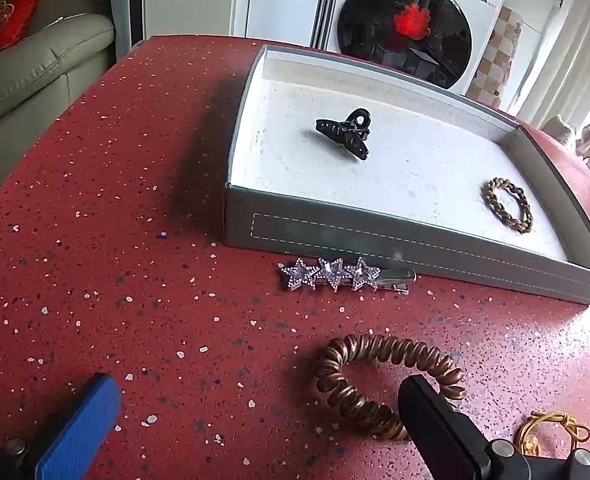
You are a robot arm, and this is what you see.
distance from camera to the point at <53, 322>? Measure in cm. 11.3
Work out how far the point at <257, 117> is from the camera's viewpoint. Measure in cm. 23.3
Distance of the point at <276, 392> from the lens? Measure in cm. 11.5
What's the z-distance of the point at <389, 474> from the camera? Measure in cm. 10.1
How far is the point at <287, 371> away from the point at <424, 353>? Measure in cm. 5.7
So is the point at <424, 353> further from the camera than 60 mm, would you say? yes
